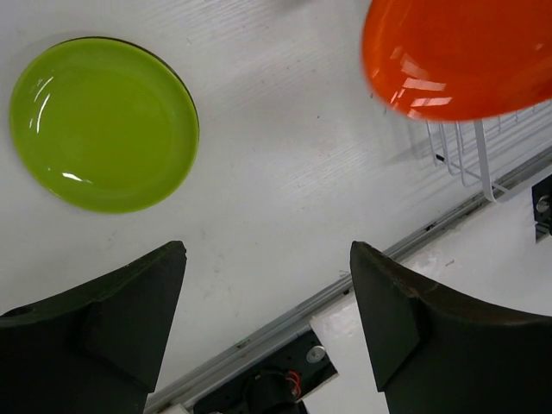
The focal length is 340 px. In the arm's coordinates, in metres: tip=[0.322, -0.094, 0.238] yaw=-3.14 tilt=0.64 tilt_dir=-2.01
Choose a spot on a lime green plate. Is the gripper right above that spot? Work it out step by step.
Lime green plate: pixel (104, 124)
Where the gripper would land: (206, 163)
Offset right in the picture ≈ -0.090 m
Offset up in the picture ≈ 0.042 m
Picture right, in the arm's axes = (cos(yaw), sin(yaw)) = (cos(-3.14), sin(-3.14)) = (-1.000, -0.002)
Picture up, in the arm's axes = (-sin(yaw), cos(yaw)) = (0.002, -1.000)
Move = offset right * picture right + offset up * picture up = -0.090 * (-1.000, -0.002) + 0.042 * (0.002, -1.000) = (0.090, -0.042) m
New position = tip + move = (0.322, -0.094) + (0.090, -0.042) = (0.412, -0.136) m
Length of the move = sqrt(0.090^2 + (-0.042)^2) = 0.099 m
Lined up (within 0.02 m)? 0.099 >= 0.02, so no
